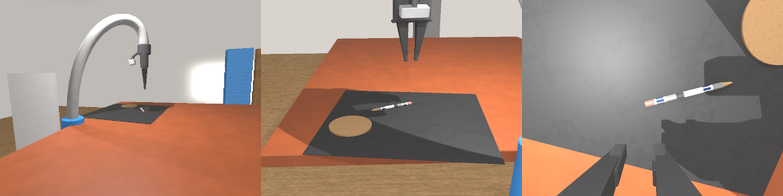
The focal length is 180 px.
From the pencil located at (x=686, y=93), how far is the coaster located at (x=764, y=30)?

12.0 centimeters.

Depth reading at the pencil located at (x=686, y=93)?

23.3 centimeters.

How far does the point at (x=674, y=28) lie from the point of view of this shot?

22.5 centimeters.

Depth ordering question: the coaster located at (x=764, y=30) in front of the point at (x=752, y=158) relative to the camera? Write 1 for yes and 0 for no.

1

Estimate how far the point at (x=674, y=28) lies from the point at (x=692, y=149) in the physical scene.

16.4 centimeters.

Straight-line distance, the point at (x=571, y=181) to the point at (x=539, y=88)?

14.1 centimeters.

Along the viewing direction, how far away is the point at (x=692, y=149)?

25.5 centimeters.

